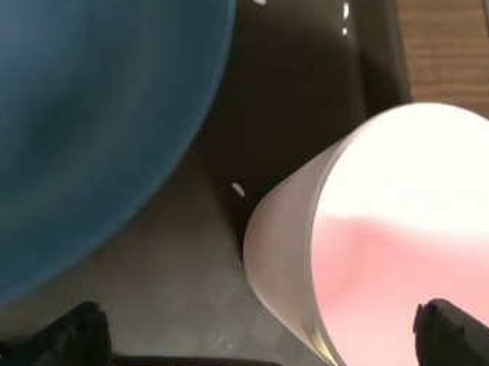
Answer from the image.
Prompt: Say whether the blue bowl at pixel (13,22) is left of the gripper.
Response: yes

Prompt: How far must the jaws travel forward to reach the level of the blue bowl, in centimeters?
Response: 10.2 centimetres

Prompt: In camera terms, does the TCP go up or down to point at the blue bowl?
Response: up

